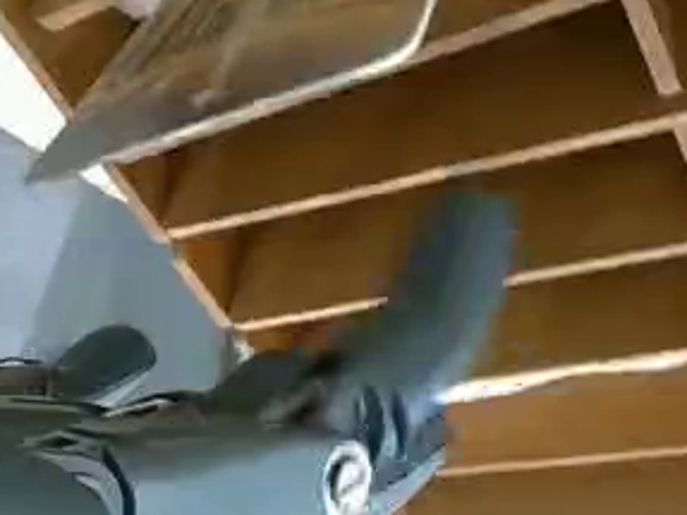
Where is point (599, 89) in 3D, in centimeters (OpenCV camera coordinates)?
(4.2, -2.8, 17.3)

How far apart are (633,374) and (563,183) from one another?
0.175ft

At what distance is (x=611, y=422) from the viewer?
0.228 metres

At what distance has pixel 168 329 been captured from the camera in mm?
1461

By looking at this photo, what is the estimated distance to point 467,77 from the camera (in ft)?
0.613

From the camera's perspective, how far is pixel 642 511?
245 millimetres

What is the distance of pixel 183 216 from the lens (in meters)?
0.207

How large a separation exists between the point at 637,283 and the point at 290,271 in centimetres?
6.9

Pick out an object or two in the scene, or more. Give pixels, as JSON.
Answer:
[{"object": "card", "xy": [271, 10]}]

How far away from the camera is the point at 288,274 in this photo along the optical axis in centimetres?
22.1

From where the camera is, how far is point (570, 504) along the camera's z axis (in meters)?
0.253

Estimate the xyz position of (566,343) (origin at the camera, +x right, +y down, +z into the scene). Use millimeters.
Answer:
(43, 17, 212)

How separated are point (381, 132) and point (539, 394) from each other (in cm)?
7.8

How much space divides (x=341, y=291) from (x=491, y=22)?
0.236 feet

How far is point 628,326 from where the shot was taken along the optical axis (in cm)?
20.8
